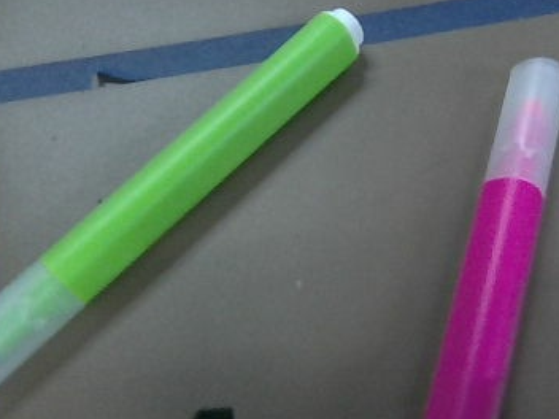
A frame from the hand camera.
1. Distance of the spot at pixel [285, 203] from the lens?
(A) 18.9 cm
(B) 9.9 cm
(A)
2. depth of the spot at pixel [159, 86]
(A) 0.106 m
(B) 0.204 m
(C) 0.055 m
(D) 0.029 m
(B)
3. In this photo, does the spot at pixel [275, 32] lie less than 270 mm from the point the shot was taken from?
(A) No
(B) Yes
(B)
